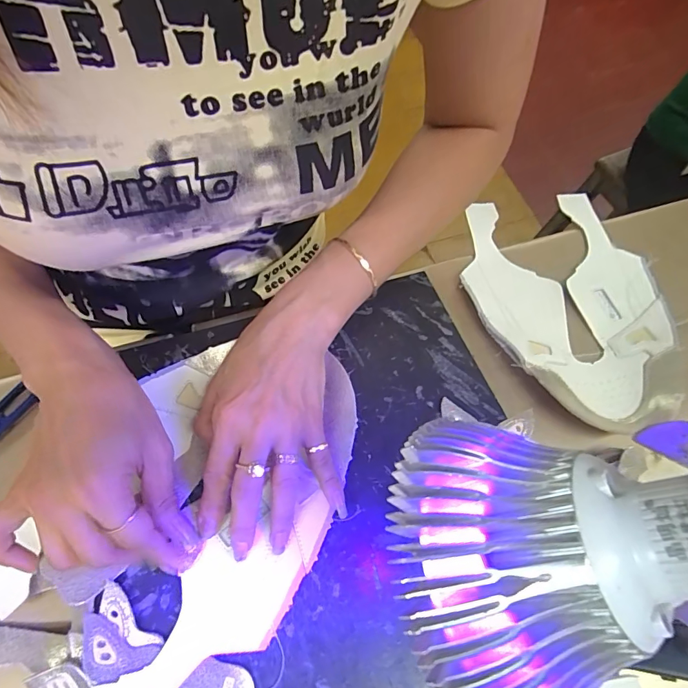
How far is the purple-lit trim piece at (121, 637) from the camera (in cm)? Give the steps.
Edges: (103, 590), (156, 657)
True size: about 4.9 cm
Apparent size = sqrt((156 - 103)^2 + (657 - 590)^2) = 85 px
Focal length: about 420 px
Distance from the camera = focal length * true size / apparent size = 420 * 4.9 / 85 = 24.2 cm
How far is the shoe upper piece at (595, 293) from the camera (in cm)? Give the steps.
Edges: (481, 204), (670, 412)
True size: about 25.6 cm
Apparent size = sqrt((670 - 481)^2 + (412 - 204)^2) = 281 px
Distance from the camera = focal length * true size / apparent size = 420 * 25.6 / 281 = 38.3 cm
